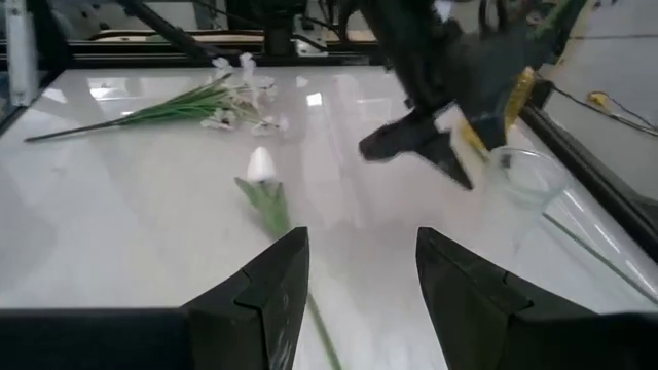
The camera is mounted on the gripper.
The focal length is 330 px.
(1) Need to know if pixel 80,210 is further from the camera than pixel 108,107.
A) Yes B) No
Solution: B) No
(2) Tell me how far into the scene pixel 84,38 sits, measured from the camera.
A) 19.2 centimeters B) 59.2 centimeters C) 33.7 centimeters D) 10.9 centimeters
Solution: B) 59.2 centimeters
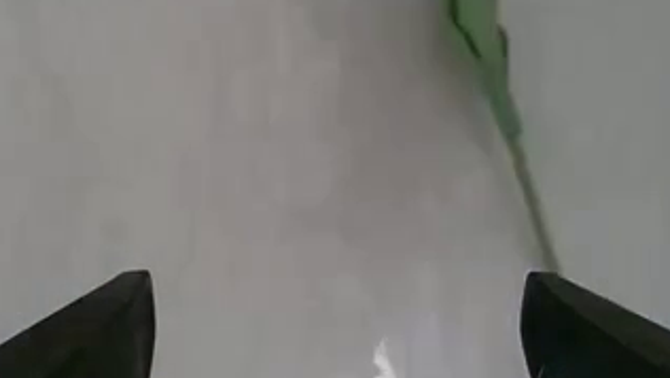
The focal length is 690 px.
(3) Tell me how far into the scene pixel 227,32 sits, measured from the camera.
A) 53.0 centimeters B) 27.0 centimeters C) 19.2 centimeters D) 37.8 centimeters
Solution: B) 27.0 centimeters
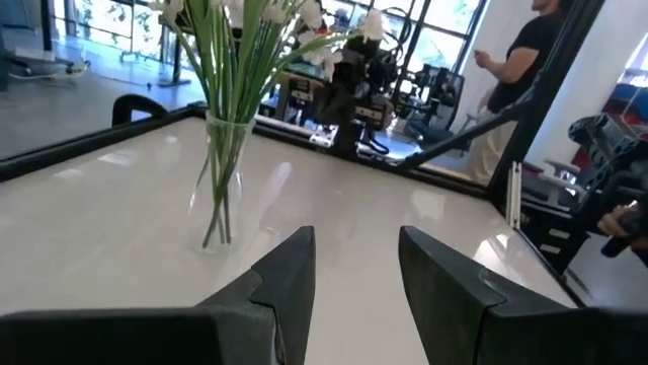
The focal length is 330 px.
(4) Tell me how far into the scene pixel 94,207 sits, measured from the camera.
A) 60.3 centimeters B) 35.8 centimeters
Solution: B) 35.8 centimeters
